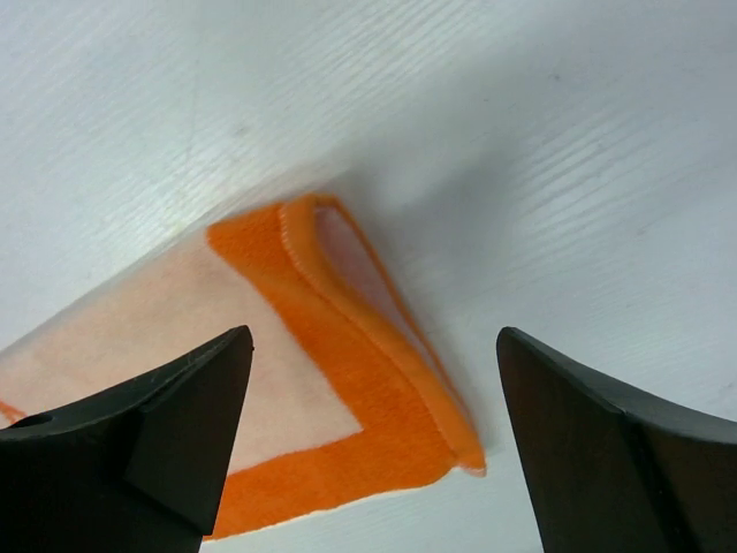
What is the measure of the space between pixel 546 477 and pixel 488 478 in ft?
0.510

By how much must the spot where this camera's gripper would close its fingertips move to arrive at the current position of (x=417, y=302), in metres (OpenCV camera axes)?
(0.020, -0.009, 0.060)

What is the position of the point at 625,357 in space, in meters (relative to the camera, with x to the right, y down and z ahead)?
(0.114, 0.034, 0.206)

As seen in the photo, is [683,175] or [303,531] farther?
[303,531]

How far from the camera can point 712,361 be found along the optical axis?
20.1 centimetres

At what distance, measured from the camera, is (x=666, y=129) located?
165 mm

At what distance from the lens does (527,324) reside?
20.6 cm

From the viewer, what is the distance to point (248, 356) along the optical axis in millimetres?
146

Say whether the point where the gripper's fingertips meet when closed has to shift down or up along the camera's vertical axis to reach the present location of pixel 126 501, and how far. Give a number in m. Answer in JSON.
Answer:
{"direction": "down", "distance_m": 0.019}

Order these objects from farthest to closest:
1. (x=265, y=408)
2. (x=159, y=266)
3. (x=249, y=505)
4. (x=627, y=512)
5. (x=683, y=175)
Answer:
(x=249, y=505) > (x=265, y=408) > (x=159, y=266) > (x=683, y=175) > (x=627, y=512)

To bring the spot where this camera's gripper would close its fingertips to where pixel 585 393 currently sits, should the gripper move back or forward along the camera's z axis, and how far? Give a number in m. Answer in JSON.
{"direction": "back", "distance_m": 0.060}

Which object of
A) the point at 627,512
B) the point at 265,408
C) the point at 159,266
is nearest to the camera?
the point at 627,512

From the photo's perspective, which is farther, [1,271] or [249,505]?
[249,505]

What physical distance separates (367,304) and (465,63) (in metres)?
0.107

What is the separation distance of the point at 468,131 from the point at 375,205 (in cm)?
4.7

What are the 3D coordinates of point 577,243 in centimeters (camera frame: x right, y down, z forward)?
(8.3, -1.7, 18.7)

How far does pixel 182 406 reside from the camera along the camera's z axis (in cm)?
9.8

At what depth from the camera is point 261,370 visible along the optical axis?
9.41 inches

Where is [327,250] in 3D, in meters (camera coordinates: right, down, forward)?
(-0.022, -0.015, 0.203)

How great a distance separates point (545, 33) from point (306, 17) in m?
0.087

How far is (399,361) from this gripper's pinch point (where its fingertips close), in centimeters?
6.7

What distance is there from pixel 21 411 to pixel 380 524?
0.741 feet

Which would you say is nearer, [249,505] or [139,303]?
[139,303]

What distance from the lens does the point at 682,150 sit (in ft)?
0.548

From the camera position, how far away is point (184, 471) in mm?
99

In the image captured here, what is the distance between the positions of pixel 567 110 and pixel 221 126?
0.137 meters

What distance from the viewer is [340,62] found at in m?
0.172
